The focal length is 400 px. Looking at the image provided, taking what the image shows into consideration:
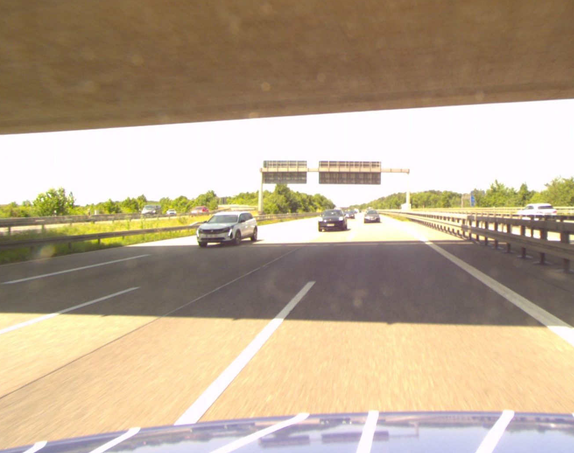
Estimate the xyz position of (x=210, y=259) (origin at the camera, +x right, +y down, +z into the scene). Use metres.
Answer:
(-2.54, 1.17, 15.59)

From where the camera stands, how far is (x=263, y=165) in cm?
6074

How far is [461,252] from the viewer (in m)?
12.8

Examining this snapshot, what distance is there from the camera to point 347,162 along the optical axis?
58342 millimetres

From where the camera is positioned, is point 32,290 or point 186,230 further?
point 186,230

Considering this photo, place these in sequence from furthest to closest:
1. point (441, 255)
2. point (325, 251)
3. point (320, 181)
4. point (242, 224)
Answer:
point (320, 181)
point (242, 224)
point (325, 251)
point (441, 255)

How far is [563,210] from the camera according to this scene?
24.7 metres

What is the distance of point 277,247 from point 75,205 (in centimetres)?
4898

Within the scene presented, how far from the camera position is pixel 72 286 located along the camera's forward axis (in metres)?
11.3

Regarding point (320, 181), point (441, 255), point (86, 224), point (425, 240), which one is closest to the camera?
point (441, 255)

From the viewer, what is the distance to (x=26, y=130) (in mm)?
20223

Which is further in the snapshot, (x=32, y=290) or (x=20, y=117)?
(x=20, y=117)

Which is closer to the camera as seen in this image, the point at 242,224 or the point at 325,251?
the point at 325,251

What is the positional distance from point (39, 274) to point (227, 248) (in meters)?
7.36

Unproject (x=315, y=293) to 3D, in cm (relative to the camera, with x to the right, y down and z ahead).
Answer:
(66, 134, 808)

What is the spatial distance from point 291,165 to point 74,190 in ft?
93.1

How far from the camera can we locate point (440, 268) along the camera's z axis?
994 cm

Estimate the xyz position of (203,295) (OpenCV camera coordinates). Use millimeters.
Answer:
(-1559, 1400, 8786)

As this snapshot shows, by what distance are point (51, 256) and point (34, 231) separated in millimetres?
5381

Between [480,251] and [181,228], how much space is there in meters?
22.8

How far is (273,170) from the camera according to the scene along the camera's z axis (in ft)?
196

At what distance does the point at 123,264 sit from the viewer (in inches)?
607

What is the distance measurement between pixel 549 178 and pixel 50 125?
5850 centimetres
